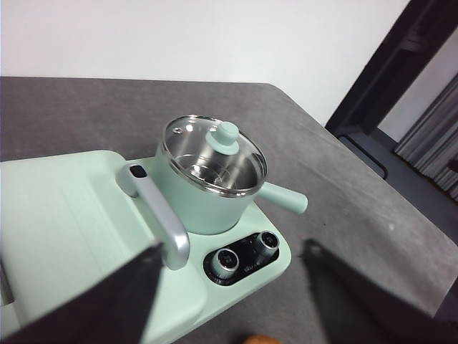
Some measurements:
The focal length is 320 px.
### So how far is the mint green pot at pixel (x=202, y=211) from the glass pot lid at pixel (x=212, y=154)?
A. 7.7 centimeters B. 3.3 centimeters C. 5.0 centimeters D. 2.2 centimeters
A

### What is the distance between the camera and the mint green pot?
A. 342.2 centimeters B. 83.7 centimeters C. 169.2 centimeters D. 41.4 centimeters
D

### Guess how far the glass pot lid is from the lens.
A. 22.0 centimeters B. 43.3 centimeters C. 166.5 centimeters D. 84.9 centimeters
B

